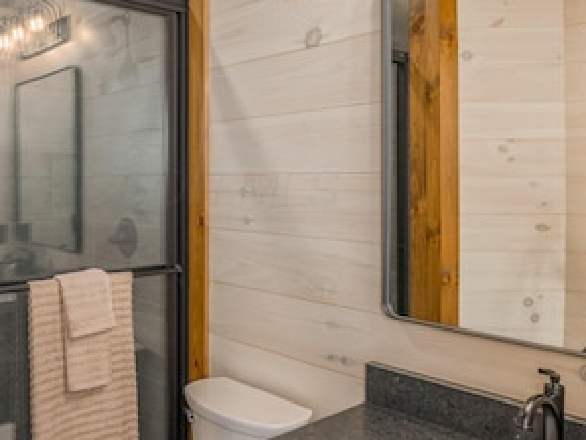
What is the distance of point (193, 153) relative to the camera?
1995mm

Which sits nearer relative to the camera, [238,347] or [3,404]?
[3,404]

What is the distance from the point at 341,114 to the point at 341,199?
0.74ft

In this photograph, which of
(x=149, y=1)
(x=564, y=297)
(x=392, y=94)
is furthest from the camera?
(x=149, y=1)

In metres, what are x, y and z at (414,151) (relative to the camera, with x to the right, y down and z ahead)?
(0.28, -0.17, 1.48)

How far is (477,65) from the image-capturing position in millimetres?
1380

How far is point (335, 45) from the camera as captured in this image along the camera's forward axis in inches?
63.6

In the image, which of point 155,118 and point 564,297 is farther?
point 155,118

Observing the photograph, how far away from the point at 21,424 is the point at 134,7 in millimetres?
1313

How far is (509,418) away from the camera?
52.2 inches

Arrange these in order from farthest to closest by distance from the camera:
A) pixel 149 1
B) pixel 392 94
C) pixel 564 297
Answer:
pixel 149 1 → pixel 392 94 → pixel 564 297

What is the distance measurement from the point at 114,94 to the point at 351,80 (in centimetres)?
74

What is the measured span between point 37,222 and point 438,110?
1.11m

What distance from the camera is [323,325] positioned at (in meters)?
1.70

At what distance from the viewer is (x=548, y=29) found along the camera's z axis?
127cm

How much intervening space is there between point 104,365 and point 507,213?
1177mm

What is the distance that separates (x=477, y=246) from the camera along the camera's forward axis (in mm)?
1413

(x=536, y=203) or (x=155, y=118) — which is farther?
(x=155, y=118)

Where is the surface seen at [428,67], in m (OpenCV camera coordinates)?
(0.31, -0.36, 1.45)

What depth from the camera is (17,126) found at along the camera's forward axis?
1.57 m

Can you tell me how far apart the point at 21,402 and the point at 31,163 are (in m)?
0.68

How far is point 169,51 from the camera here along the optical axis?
6.47 ft

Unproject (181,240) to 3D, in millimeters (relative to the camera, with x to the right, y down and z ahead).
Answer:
(-387, 67, 2023)
